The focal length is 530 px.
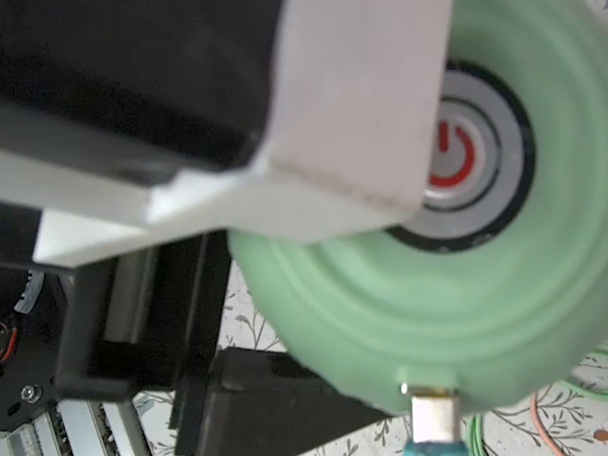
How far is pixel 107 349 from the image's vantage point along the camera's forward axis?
120 mm

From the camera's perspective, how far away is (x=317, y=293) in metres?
0.081

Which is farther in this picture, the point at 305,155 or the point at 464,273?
the point at 464,273

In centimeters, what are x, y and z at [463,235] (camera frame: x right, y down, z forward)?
(2.3, 0.1, 7.5)

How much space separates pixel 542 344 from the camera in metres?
0.072

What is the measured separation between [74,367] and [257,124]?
0.276 feet

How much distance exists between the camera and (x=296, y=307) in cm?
8.3

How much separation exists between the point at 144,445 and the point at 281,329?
0.344 m

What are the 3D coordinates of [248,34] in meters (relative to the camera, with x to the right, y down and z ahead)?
(-0.004, -0.016, 0.051)

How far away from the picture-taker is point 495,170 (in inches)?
2.95

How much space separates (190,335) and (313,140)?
83 mm

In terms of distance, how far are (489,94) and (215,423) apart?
0.079 meters

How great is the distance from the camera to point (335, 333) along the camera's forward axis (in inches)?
3.15

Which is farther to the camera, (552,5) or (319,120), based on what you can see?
(552,5)

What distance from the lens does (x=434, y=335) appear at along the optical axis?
0.244 feet

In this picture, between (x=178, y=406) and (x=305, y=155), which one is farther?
(x=178, y=406)

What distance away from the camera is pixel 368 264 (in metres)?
0.078

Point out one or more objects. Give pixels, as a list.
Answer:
- light green grinder (548, 263)
